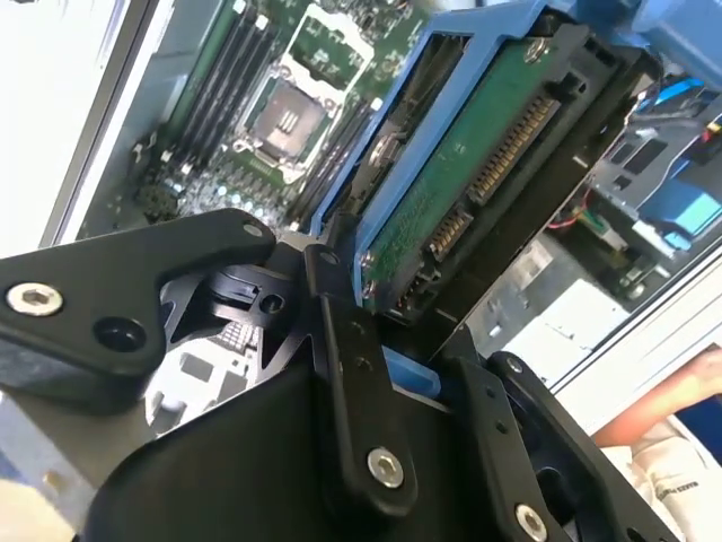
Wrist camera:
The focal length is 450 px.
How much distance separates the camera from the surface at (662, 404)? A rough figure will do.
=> approximately 85cm
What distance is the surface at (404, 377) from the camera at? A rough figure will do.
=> approximately 10cm
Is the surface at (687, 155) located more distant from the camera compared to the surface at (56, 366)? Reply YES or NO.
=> YES
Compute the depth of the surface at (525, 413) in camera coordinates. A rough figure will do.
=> approximately 11cm
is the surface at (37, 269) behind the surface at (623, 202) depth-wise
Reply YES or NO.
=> NO
